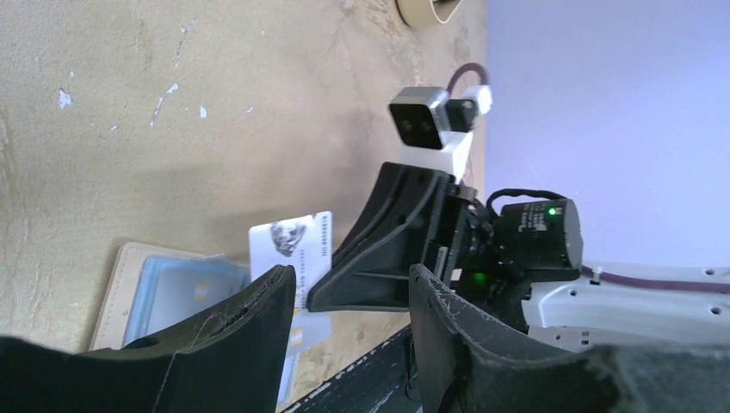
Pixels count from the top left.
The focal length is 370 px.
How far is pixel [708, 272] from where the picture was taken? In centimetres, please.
29.2 cm
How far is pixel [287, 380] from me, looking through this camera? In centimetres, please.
29.9 cm
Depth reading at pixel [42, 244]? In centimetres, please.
16.6 cm
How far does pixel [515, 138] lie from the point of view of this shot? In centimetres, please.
73.2 cm
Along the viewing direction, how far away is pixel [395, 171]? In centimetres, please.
27.0 cm
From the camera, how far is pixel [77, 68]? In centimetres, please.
17.4 cm
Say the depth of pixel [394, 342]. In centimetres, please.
45.1 cm
